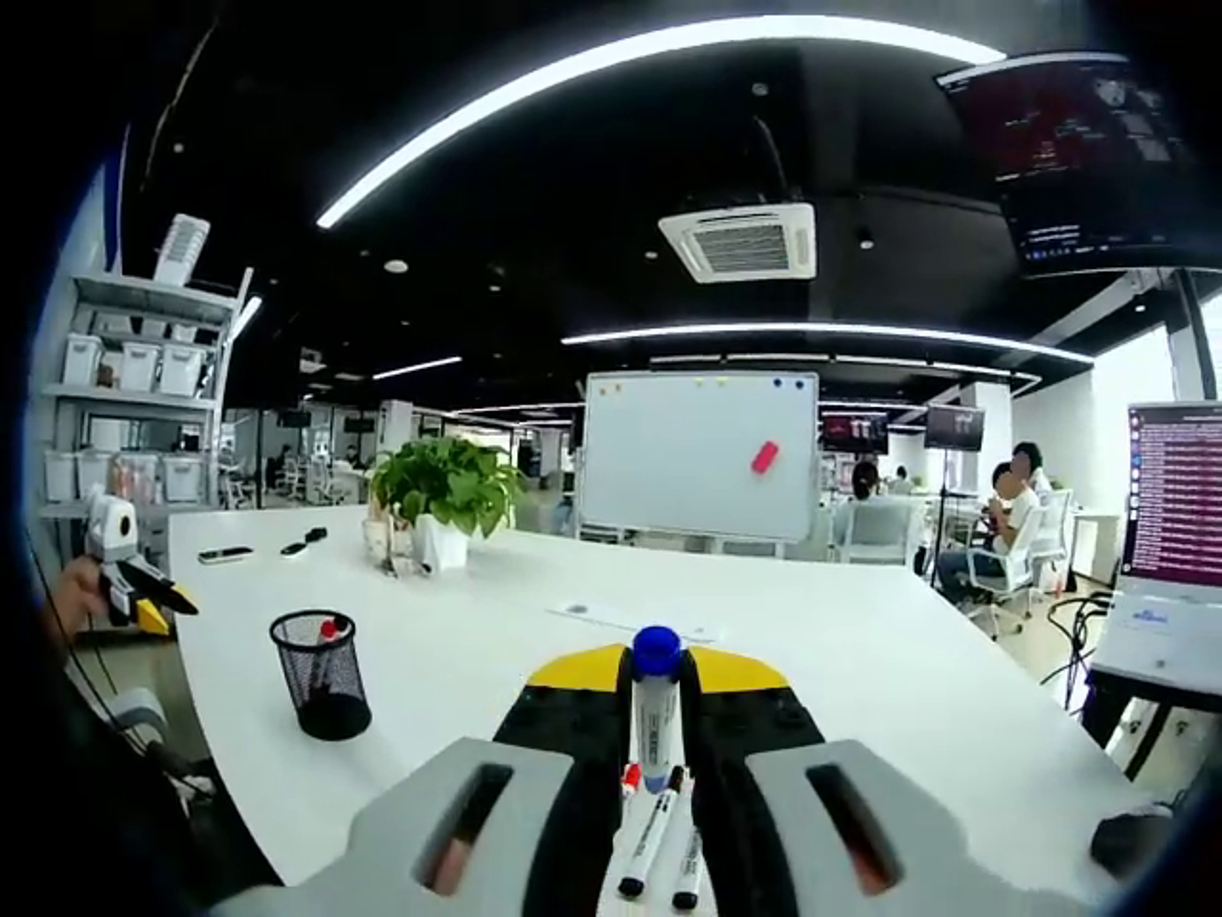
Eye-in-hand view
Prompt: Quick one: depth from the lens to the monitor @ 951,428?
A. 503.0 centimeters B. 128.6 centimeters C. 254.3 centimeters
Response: C

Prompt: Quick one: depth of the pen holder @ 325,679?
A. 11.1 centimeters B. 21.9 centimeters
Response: B

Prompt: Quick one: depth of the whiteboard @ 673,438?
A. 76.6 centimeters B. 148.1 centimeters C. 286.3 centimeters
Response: B

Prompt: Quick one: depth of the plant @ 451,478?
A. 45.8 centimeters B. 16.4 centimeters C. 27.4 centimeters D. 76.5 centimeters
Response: D

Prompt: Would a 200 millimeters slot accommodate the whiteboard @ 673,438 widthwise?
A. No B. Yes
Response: A

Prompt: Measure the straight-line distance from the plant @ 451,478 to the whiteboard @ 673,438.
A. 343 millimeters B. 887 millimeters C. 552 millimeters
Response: B

